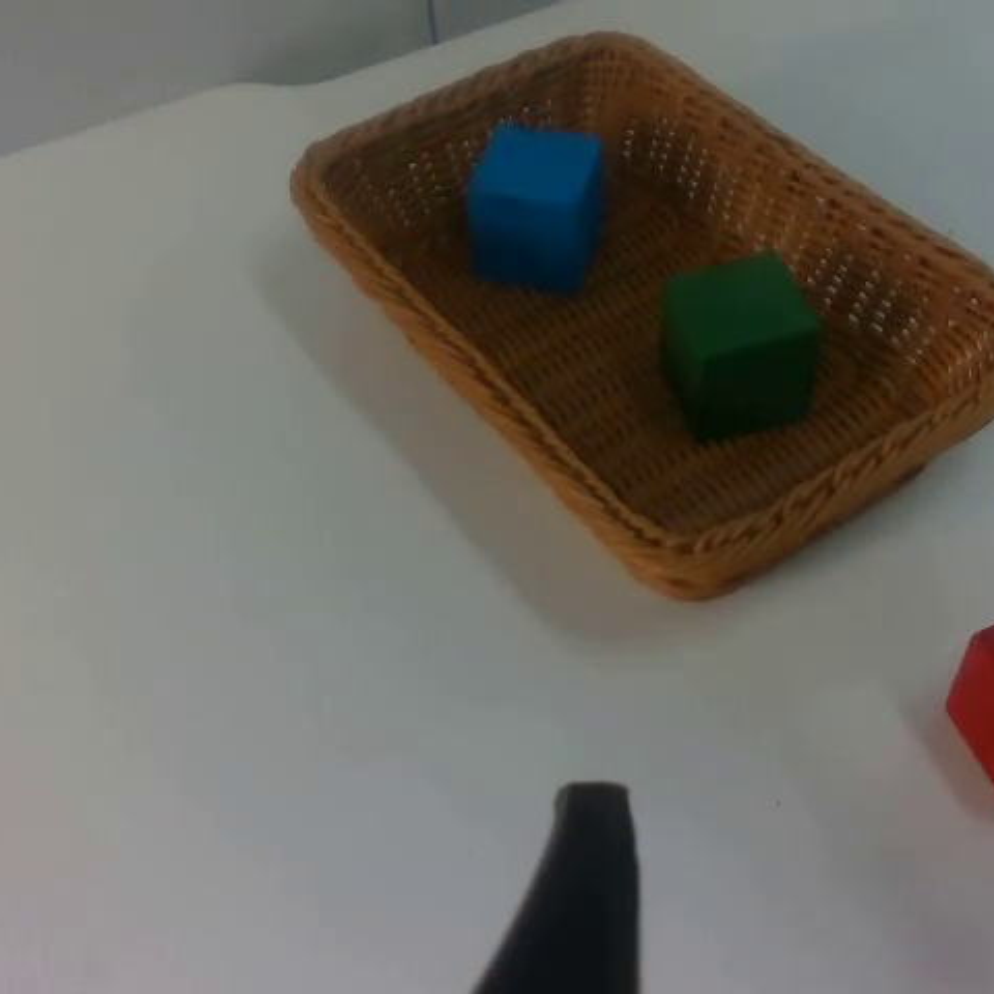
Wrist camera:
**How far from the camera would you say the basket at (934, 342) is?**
51.3 centimeters.

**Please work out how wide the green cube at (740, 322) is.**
6.7 centimeters.

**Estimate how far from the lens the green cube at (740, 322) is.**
48.9 centimeters.

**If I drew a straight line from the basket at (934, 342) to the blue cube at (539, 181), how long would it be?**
17.9 centimeters.

